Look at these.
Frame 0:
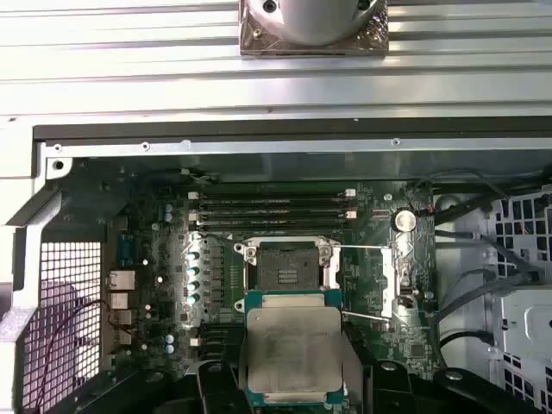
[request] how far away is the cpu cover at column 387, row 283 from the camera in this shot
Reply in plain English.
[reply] Relative to the camera, the cpu cover at column 387, row 283 sits at a depth of 32.5 cm.
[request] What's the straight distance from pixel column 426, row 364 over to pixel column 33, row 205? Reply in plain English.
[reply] distance from pixel column 426, row 364 to pixel column 33, row 205 is roughly 34.3 cm
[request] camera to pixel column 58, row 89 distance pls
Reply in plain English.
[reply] The distance from the camera to pixel column 58, row 89 is 37.0 cm.
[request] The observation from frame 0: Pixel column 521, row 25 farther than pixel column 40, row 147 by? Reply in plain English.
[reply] From the viewpoint, pixel column 521, row 25 is farther than pixel column 40, row 147 by approximately 16.7 cm.
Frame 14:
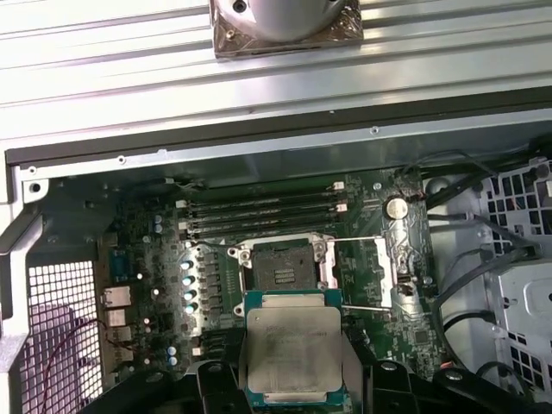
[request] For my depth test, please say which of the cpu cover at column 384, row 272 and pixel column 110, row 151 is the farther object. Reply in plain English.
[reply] Between the cpu cover at column 384, row 272 and pixel column 110, row 151, the greater distance from the camera belongs to the cpu cover at column 384, row 272.
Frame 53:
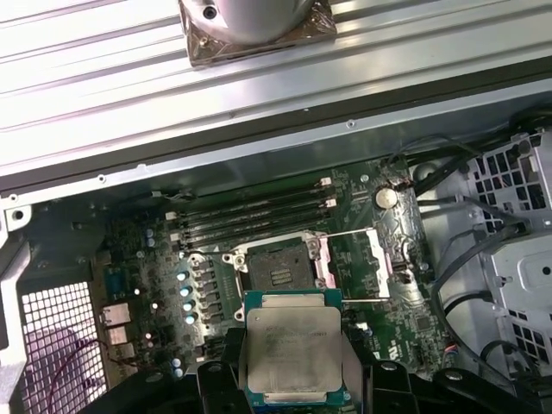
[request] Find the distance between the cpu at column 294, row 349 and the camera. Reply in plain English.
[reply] Judging by eye, the cpu at column 294, row 349 is 15.4 cm from the camera.
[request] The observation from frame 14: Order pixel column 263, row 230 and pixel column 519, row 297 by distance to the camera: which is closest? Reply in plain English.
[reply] Of pixel column 519, row 297 and pixel column 263, row 230, the one nearer the lens is pixel column 519, row 297.
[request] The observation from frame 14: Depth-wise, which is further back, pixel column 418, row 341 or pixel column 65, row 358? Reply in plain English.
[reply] Of pixel column 418, row 341 and pixel column 65, row 358, the one farther from the camera is pixel column 418, row 341.
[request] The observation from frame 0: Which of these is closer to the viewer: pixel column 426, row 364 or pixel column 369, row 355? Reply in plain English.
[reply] Between pixel column 369, row 355 and pixel column 426, row 364, the nearer to the camera turns out to be pixel column 369, row 355.
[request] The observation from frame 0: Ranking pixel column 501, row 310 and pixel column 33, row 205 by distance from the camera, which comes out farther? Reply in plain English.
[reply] Of pixel column 501, row 310 and pixel column 33, row 205, the one with the larger depth is pixel column 501, row 310.
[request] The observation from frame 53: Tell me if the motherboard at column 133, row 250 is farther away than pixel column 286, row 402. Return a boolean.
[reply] True
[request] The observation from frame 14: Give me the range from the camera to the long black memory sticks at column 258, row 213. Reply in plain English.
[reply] The z-distance from the camera to the long black memory sticks at column 258, row 213 is 32.9 cm.
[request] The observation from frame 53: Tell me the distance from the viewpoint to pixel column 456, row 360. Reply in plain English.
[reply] Judging by eye, pixel column 456, row 360 is 32.2 cm from the camera.
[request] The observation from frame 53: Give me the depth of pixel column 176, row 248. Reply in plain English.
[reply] From the lens, pixel column 176, row 248 is about 31.0 cm away.
